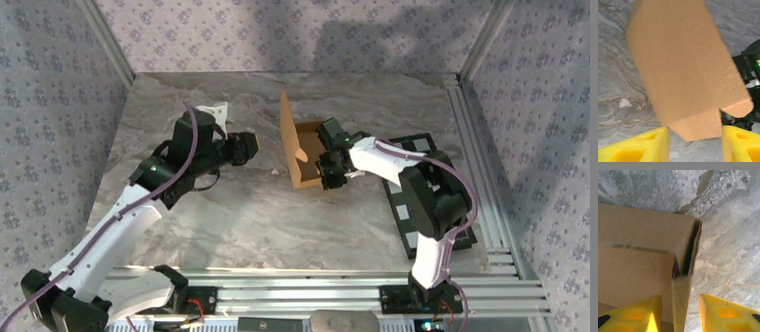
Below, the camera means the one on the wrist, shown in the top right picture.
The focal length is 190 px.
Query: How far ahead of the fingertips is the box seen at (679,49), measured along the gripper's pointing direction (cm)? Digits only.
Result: 16.4
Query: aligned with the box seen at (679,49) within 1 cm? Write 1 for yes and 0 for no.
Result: 0
